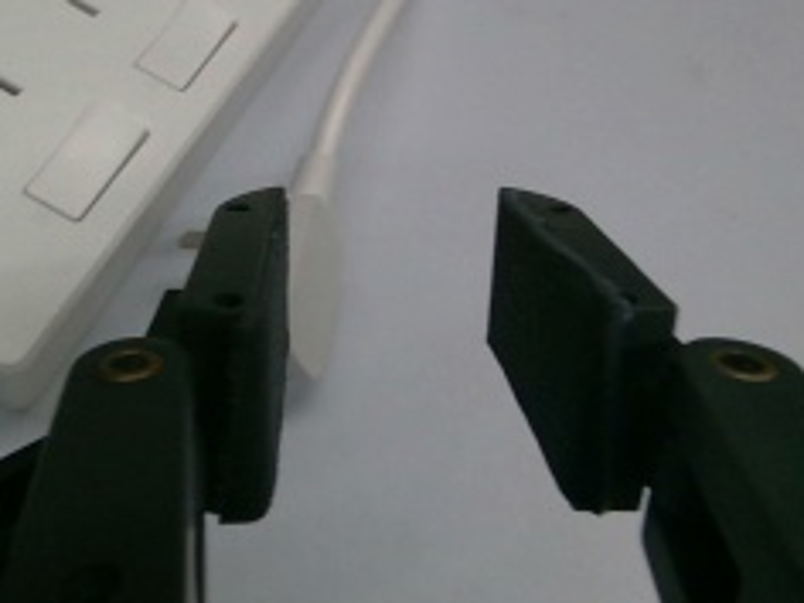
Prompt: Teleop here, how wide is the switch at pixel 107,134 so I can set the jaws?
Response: 0.014 m.

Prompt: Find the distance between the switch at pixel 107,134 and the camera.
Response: 0.170 m.

